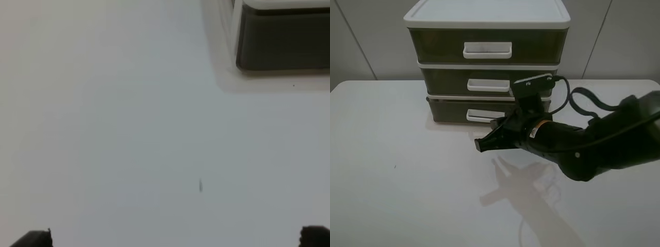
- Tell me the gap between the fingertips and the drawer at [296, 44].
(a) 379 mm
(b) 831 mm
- a
